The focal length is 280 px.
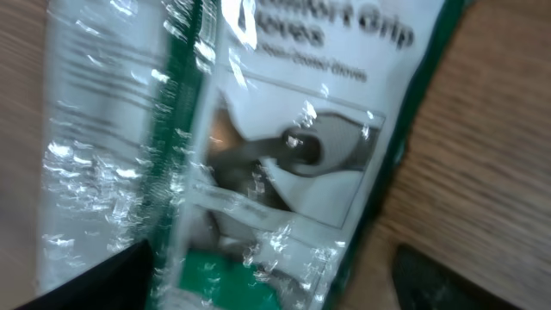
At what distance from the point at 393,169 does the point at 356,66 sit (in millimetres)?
36

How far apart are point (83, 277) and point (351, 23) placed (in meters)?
0.099

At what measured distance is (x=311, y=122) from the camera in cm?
8.7

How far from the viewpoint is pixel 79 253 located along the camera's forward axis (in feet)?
0.492

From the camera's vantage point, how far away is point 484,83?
0.082 metres

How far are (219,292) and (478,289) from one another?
85 millimetres

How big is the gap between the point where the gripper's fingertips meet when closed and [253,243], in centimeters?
0.9

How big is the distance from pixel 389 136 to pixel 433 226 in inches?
1.40

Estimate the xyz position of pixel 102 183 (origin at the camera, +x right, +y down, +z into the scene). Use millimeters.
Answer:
(-83, 14, 135)

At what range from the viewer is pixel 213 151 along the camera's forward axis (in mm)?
98

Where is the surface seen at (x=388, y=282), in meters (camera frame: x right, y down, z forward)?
(0.042, 0.047, 0.101)

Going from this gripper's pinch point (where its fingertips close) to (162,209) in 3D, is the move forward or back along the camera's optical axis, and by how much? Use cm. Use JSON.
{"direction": "forward", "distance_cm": 2.0}

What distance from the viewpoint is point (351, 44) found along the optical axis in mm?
83

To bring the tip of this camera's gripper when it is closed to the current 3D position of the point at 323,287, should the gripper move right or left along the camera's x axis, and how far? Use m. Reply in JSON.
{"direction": "right", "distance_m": 0.018}

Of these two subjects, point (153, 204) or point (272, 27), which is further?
point (153, 204)

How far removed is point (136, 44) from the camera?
0.114 metres

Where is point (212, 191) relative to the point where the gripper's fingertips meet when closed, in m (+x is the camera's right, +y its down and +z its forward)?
(-0.022, -0.021, 0.006)

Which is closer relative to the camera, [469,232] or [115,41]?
[469,232]

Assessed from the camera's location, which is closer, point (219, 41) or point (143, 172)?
point (219, 41)

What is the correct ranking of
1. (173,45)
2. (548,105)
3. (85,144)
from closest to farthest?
(548,105) < (173,45) < (85,144)

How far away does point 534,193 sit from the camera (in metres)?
0.083

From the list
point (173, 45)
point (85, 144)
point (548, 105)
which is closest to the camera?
point (548, 105)

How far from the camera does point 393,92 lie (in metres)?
0.084

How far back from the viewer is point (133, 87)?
11.6cm

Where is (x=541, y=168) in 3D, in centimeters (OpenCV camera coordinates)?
(7.9, 0.4, 8.1)

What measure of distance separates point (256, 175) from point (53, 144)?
0.385ft

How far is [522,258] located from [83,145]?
0.181 metres
